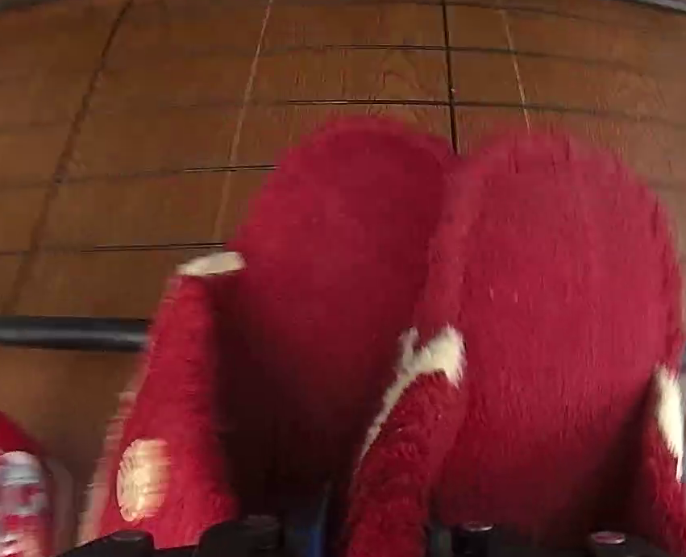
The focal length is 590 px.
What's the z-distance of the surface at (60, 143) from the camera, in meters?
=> Roughly 0.405 meters.
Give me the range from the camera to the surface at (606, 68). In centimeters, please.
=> I'd estimate 44.7 centimeters.
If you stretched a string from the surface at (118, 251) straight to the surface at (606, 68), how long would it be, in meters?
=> About 0.398 meters.
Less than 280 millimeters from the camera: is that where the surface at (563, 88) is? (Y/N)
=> N
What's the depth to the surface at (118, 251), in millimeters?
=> That's 355 millimeters.
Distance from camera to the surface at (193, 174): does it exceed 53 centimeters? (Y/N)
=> N
